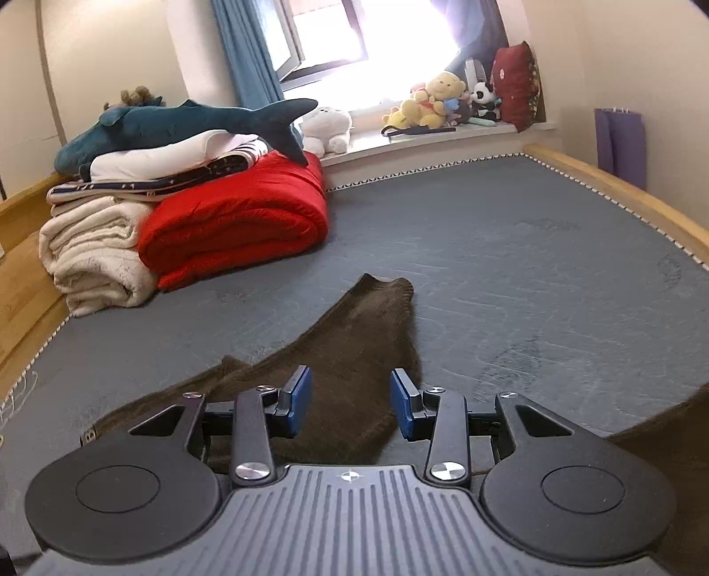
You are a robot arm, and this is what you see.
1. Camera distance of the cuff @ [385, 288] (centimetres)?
The cuff @ [385, 288] sits about 61.2 centimetres away.
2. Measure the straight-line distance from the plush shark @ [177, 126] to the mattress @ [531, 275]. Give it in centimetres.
They're about 114.1 centimetres apart.
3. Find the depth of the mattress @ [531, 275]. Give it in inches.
About 22.9 inches from the camera.
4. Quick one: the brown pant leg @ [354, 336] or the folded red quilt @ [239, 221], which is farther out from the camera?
The folded red quilt, I'd say.
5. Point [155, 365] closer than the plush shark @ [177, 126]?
yes
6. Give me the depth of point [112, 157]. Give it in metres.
The depth is 0.882 metres.
